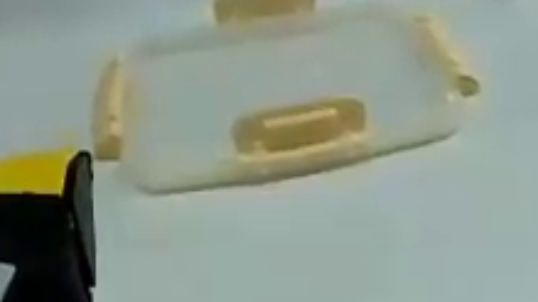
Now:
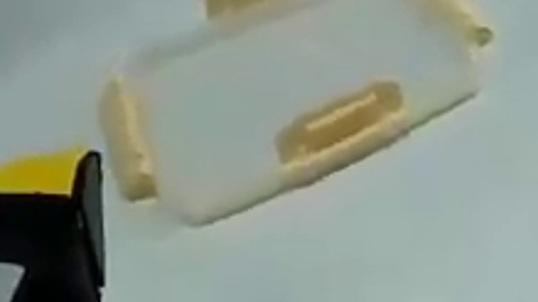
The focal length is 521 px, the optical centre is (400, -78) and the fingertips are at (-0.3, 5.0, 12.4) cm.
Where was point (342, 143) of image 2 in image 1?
[301, 150]
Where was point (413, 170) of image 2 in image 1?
[374, 193]
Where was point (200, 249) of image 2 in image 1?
[154, 217]
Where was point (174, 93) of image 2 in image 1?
[166, 82]
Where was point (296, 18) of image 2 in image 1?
[297, 40]
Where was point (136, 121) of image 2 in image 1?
[121, 91]
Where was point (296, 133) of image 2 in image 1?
[252, 127]
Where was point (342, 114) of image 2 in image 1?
[301, 119]
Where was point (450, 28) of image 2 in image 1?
[440, 73]
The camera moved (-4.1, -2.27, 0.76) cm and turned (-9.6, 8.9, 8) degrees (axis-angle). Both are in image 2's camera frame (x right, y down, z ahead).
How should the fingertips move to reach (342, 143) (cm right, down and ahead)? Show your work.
Same point in image 1: (301, 150)
Lens distortion: noticeable, but triangulation still works here
With the camera's turn undone = (301, 150) rotated by (9.6, -8.9, -8) degrees = (249, 75)
Parallax in x = 249 − 342 = -93 px
Pixels from centre = 249 − 400 = -151 px
Depth = (focal length × move right − pixels from centre × move ahead) / parallax = (521 × (-4.1) − (-151) × 0.76) / (-93) = (-2136.1 − (-114.76)) / (-93) = -2021.34 / (-93) = 21.7 cm
Right of the camera ≈ -2.6 cm
Down from the camera ≈ 9.9 cm
Offset = (right, down, depth) − fingertips = (-2.6, 9.9, 21.7) − (-0.3, 5.0, 12.4) = (-2.3, 4.9, 9.3) cm
Between the fingers? no
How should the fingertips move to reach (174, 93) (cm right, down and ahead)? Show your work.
Same point in image 1: (166, 82)
Lens distortion: noticeable, but triangulation still works here
With the camera's turn undone = (166, 82) rotated by (9.6, -8.9, -8) degrees = (94, 37)
Parallax in x = 94 − 174 = -80 px
Pixels from centre = 94 − 400 = -306 px
Depth = (focal length × move right − pixels from centre × move ahead) / parallax = (521 × (-4.1) − (-306) × 0.76) / (-80) = (-2136.1 − (-232.56)) / (-80) = -1903.54 / (-80) = 23.8 cm
Right of the camera ≈ -11.6 cm
Down from the camera ≈ 8.8 cm
Offset = (right, down, depth) − fingertips = (-11.6, 8.8, 23.8) − (-0.3, 5.0, 12.4) = (-11.3, 3.8, 11.4) cm
Between the fingers? no
